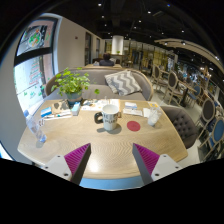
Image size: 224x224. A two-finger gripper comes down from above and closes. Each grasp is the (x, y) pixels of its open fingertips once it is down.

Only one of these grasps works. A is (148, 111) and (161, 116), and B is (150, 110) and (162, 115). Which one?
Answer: A

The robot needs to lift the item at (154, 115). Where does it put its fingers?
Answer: [[149, 110], [161, 116]]

